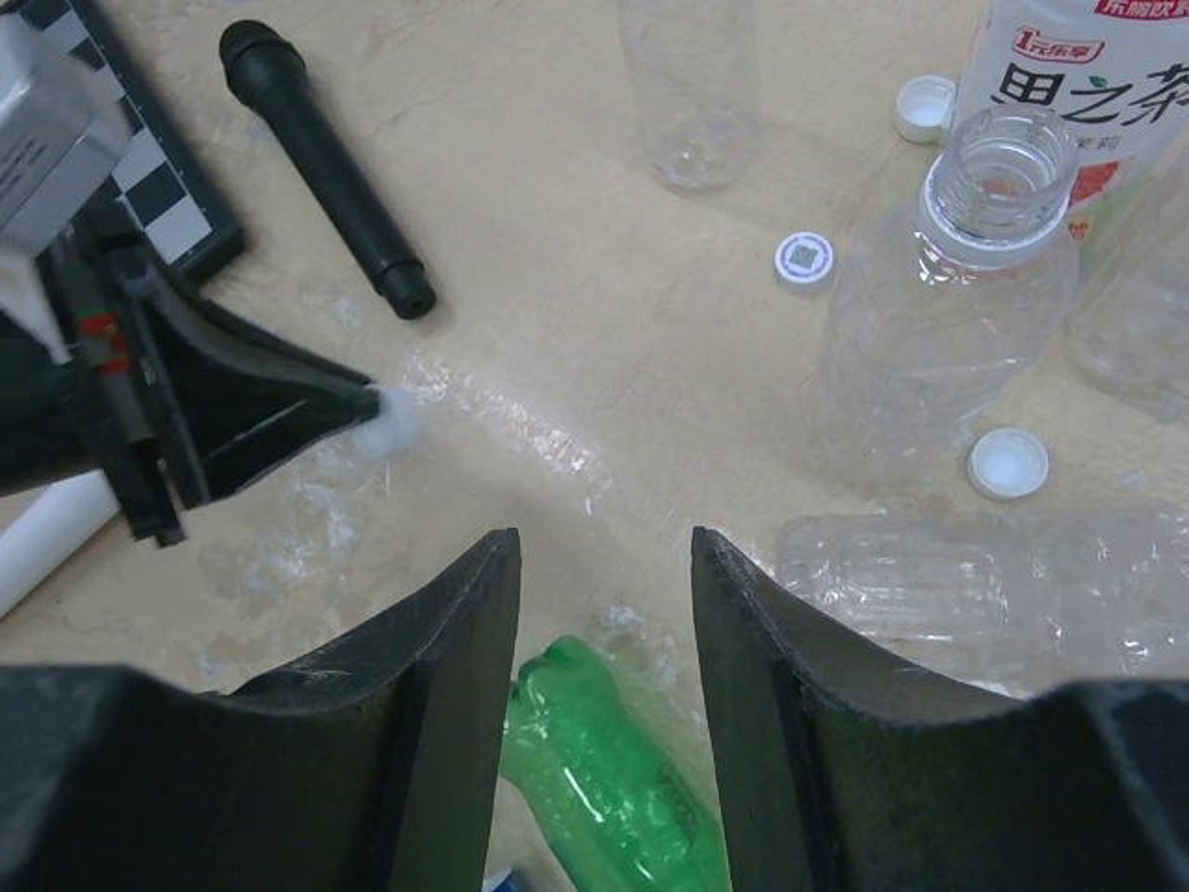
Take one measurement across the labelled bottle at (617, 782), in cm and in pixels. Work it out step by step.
Real size ≈ 5.9 cm
Edges: (544, 833), (662, 752)
Size in the image = √((662 - 544)² + (833 - 752)²) = 143 px
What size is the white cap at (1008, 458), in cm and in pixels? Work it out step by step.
Real size ≈ 3.3 cm
Edges: (1008, 428), (1008, 498)
Size in the image = 498 - 428 = 70 px
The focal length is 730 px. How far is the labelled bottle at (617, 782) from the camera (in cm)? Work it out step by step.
Distance = focal length × real size / size in the image = 730 × 5.9 / 143 = 30.1 cm
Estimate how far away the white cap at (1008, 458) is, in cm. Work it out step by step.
Distance = focal length × real size / size in the image = 730 × 3.3 / 70 = 34.4 cm
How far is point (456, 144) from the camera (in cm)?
44.6
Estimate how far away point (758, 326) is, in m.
0.377
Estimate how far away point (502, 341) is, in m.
0.405
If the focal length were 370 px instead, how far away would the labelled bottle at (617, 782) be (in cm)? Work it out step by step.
Distance = focal length × real size / size in the image = 370 × 5.9 / 143 = 15.3 cm
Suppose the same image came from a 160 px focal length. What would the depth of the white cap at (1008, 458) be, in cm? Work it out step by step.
Distance = focal length × real size / size in the image = 160 × 3.3 / 70 = 7.5 cm
